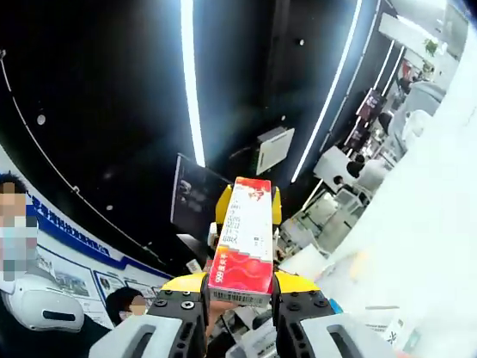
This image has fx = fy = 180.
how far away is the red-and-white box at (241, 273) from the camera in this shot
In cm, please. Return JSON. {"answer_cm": 10.8}
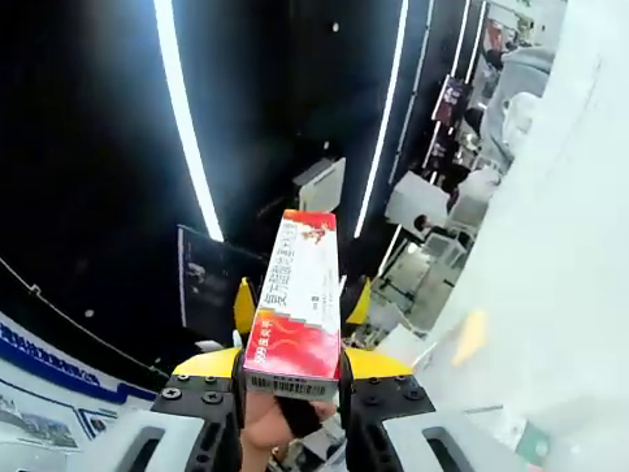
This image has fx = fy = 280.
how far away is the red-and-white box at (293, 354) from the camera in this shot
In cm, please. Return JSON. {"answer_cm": 10.6}
